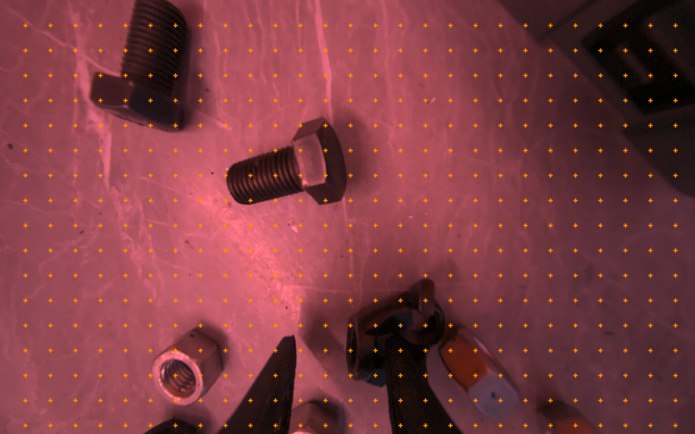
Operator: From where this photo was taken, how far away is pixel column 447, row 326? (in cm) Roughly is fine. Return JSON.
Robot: {"value_cm": 10}
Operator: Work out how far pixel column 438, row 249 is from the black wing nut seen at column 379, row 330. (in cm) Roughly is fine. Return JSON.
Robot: {"value_cm": 4}
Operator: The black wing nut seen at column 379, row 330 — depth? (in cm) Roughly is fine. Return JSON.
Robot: {"value_cm": 9}
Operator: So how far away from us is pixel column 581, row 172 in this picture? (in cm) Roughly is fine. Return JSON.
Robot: {"value_cm": 9}
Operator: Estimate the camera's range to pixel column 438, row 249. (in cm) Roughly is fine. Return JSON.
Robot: {"value_cm": 10}
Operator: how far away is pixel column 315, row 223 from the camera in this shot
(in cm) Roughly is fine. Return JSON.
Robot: {"value_cm": 10}
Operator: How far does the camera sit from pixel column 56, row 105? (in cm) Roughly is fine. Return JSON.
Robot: {"value_cm": 11}
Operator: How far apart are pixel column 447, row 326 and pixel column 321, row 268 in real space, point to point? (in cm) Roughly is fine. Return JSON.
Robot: {"value_cm": 6}
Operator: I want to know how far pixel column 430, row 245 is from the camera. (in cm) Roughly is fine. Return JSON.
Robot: {"value_cm": 10}
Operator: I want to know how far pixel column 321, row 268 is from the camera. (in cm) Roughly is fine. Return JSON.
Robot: {"value_cm": 10}
